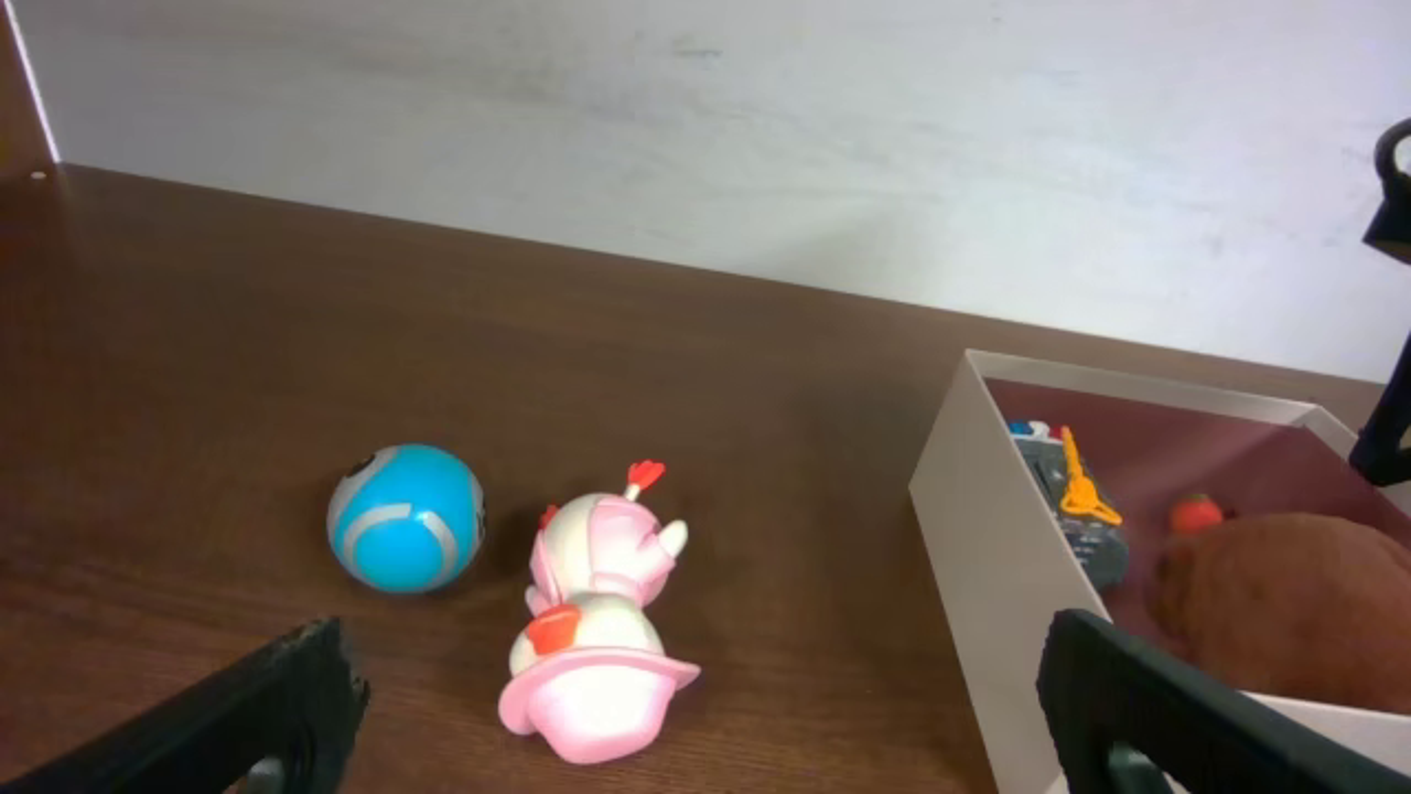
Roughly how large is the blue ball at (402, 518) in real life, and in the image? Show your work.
Physical size ~ 5.6 cm
Edges: (327, 518), (481, 518)
Size in pixels = 481 - 327 = 154 px
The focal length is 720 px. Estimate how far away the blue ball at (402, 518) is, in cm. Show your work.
Distance = focal length * physical size / size in pixels = 720 * 5.6 / 154 = 26.2 cm
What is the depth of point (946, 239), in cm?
60.5
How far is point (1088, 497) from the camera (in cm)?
29.6
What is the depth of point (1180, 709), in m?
0.069
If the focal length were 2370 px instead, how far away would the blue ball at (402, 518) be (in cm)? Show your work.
Distance = focal length * physical size / size in pixels = 2370 * 5.6 / 154 = 86.2 cm
